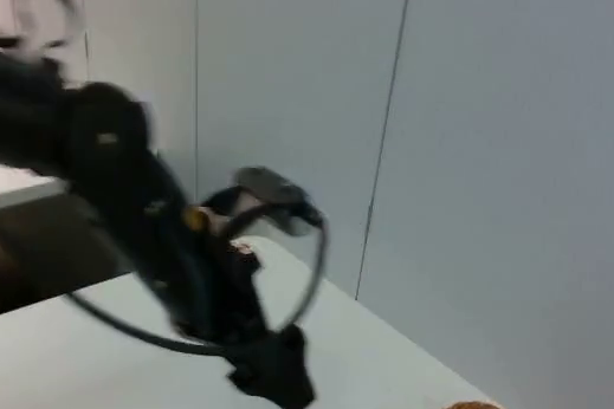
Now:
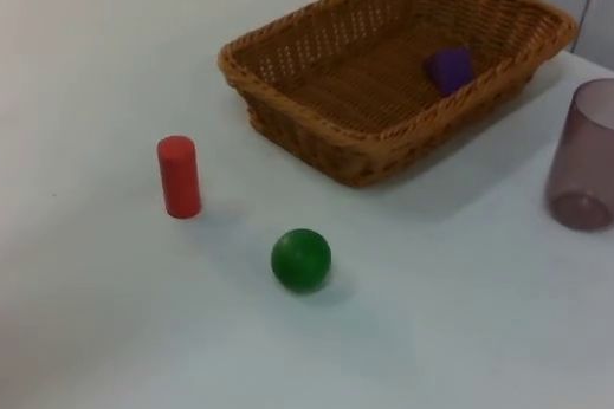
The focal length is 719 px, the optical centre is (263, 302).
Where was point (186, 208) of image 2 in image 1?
out of view
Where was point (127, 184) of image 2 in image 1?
out of view
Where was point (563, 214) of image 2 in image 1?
out of view
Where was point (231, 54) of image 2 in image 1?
out of view
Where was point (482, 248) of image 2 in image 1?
out of view
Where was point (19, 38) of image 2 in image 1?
out of view
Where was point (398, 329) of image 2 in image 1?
out of view
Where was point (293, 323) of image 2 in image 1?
out of view
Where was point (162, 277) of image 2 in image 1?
out of view
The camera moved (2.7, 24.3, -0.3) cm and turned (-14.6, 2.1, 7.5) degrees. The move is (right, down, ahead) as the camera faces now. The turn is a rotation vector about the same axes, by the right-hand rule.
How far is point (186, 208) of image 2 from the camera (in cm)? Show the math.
Same point in image 1: out of view, so can't triangulate
Estimated depth ≈ 57.4 cm
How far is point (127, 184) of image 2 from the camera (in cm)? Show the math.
Same point in image 1: out of view, so can't triangulate
Estimated depth ≈ 60.7 cm
